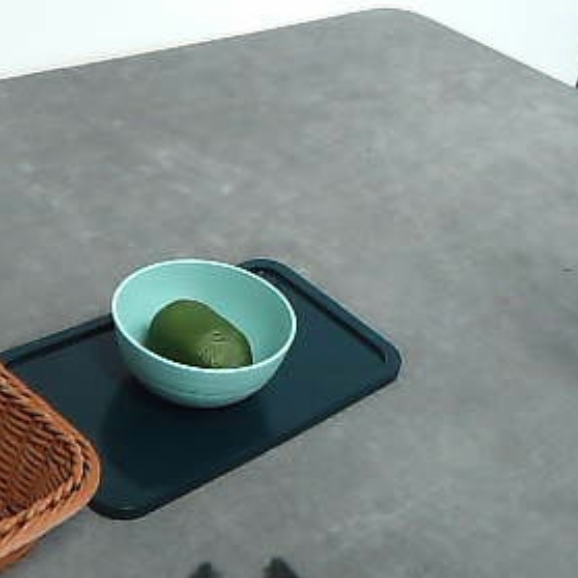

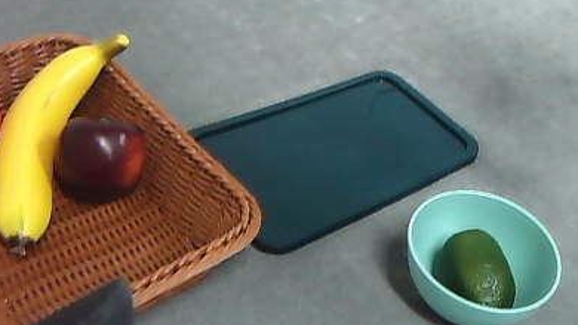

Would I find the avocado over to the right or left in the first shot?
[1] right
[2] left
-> 2
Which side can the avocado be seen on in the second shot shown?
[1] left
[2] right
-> 2
